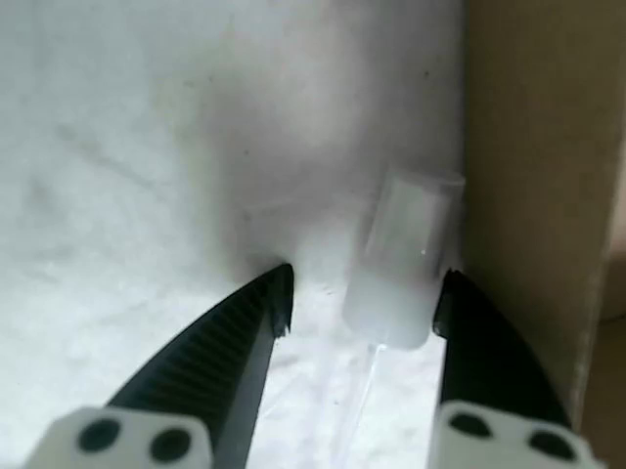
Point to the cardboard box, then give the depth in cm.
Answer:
(533, 166), 9.0 cm

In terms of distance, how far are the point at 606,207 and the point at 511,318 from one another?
0.045 m

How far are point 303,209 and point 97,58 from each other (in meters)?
0.060

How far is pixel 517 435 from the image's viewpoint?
0.246ft

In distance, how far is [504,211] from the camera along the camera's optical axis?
0.105 metres

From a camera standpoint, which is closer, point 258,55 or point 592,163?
point 592,163

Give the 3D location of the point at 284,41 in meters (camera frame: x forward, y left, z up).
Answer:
(0.103, 0.009, 0.045)

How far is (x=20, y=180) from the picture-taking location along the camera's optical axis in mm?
108

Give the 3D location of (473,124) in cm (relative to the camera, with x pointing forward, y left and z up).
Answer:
(11.1, -3.8, 2.8)

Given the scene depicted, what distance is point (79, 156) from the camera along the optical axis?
0.108m

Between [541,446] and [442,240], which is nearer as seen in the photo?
[541,446]

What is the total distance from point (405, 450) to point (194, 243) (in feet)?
0.372

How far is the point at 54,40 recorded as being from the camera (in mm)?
97

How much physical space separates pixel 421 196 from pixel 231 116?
0.173ft

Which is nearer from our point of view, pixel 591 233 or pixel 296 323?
pixel 591 233

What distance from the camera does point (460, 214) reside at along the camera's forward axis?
0.422 feet

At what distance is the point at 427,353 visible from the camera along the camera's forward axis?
0.149 meters

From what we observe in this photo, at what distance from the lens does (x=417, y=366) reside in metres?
0.151
